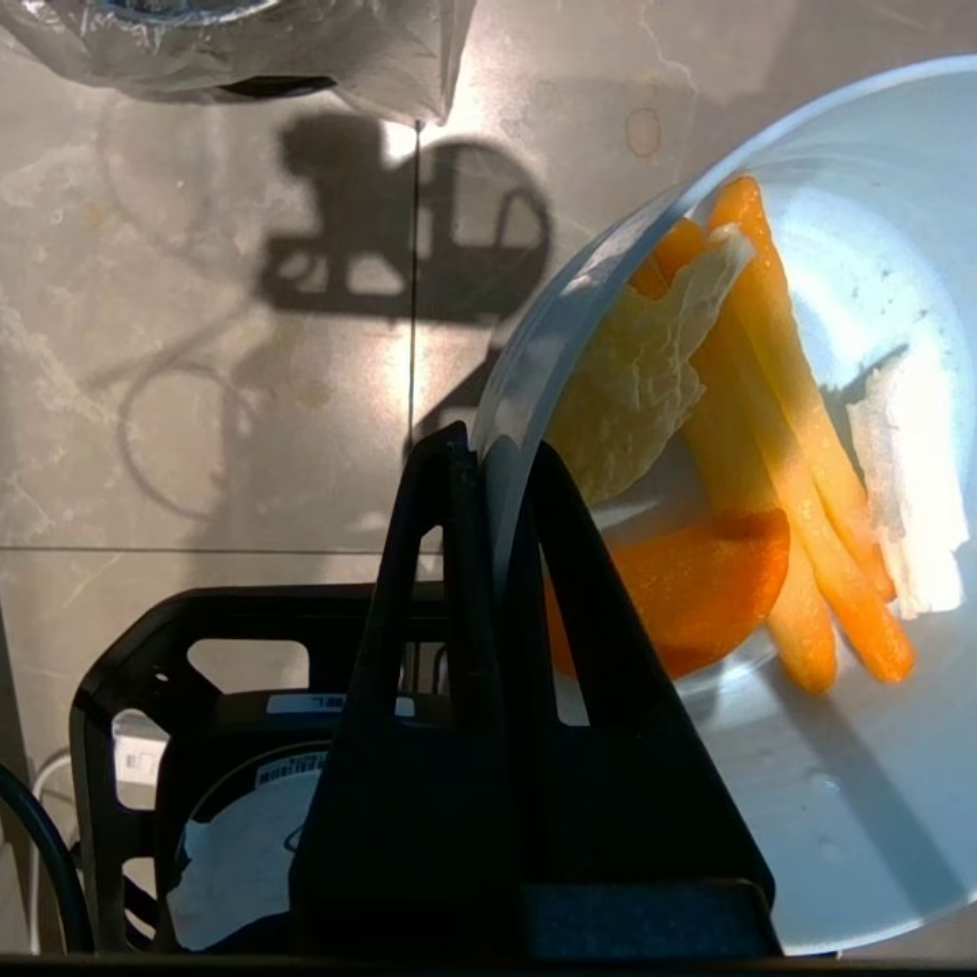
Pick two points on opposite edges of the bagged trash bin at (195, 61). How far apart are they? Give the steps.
Physical size ≈ 21.3 cm
Opposite edges: (41, 61), (457, 61)
Size in the image = 457 - 41 = 416 px
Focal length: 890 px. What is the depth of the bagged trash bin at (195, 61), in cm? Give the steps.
Distance from the camera = focal length * physical size / size in the image = 890 * 21.3 / 416 = 45.6 cm
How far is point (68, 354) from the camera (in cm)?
71.1
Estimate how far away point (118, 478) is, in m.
0.75
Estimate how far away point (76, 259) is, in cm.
68.2
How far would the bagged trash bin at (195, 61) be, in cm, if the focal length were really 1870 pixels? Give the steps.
Distance from the camera = focal length * physical size / size in the image = 1870 * 21.3 / 416 = 95.7 cm
